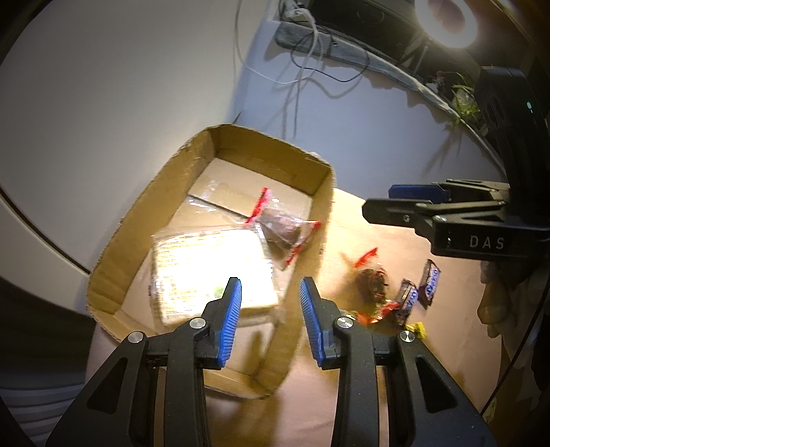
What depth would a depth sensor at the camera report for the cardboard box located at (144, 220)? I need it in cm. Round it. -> About 18 centimeters.
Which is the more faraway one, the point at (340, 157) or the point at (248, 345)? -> The point at (340, 157).
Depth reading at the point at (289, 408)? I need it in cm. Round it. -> About 15 centimeters.
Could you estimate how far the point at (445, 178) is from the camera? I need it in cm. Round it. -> About 63 centimeters.
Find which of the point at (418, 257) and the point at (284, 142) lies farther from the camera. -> The point at (418, 257).
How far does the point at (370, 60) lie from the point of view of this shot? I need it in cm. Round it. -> About 39 centimeters.
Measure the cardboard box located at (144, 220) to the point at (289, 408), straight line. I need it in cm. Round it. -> About 23 centimeters.
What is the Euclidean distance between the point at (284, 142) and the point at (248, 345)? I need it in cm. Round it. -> About 23 centimeters.
